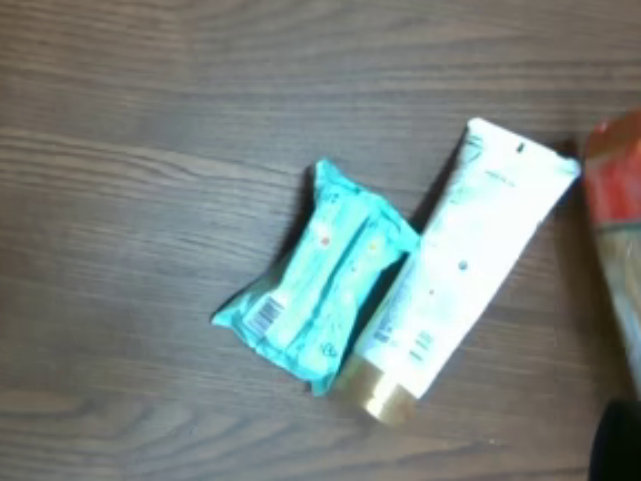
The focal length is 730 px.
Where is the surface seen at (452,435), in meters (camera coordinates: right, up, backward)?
(0.083, -0.126, -0.503)

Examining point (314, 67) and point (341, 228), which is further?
point (314, 67)

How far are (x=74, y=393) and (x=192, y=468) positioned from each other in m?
0.09

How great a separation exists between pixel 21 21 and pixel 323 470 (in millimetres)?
352

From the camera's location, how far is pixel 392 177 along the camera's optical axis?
502 millimetres

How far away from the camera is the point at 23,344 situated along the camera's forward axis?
435 millimetres

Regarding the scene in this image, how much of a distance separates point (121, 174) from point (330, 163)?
0.14 meters

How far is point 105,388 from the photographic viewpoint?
0.45 meters

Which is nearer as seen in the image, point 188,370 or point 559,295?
point 188,370

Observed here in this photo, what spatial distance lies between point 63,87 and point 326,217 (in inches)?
7.45

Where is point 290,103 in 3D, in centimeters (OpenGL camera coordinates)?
(-2.1, 9.3, -48.6)

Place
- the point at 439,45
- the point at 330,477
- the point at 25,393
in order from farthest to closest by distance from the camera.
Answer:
the point at 439,45 > the point at 330,477 > the point at 25,393

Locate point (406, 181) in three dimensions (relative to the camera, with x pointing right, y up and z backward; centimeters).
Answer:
(5.6, 4.1, -50.4)

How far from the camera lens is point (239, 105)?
18.79 inches

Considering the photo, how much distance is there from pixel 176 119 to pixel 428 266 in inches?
7.30

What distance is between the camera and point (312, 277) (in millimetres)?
452

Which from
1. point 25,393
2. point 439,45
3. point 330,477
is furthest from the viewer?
point 439,45

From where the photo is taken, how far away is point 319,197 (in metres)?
0.46

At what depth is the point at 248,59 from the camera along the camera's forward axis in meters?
0.48

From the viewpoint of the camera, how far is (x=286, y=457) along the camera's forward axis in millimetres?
474

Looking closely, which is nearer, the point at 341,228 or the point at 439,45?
the point at 341,228

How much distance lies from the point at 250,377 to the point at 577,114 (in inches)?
11.62

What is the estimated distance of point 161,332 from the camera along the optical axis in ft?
1.50
